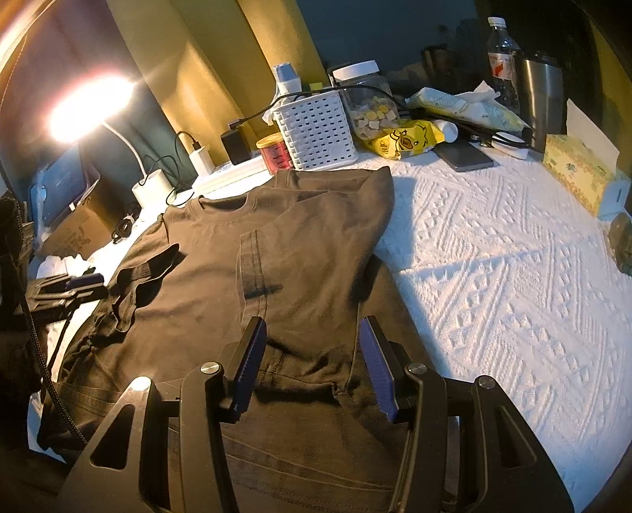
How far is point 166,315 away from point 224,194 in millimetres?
245

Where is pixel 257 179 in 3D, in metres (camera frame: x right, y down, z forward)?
(-0.094, -0.134, 0.394)

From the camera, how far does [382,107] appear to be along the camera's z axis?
27.1 cm

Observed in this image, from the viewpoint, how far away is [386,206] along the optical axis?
214 millimetres

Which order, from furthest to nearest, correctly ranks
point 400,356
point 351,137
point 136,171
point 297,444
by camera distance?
point 136,171 → point 351,137 → point 297,444 → point 400,356

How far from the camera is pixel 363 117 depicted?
0.931 feet

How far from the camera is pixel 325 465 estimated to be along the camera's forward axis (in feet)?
0.31

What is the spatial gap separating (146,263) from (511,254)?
40.0 cm

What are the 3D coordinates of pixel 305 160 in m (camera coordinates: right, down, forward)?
(-0.010, -0.140, 0.328)

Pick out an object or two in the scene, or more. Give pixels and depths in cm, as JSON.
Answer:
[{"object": "white textured bedspread", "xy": [514, 276], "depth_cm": 13.5}, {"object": "dark brown cotton T-shirt", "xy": [316, 245], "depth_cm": 21.3}]

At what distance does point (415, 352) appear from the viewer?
0.12 metres

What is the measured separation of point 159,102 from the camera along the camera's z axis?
332 millimetres

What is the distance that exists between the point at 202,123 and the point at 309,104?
24.1 cm

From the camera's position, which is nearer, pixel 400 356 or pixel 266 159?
pixel 400 356

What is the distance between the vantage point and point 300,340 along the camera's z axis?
0.15 metres

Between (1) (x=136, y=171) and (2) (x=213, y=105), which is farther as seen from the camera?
(1) (x=136, y=171)

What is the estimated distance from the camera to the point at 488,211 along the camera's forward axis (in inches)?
7.28

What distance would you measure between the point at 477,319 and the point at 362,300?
0.08 m
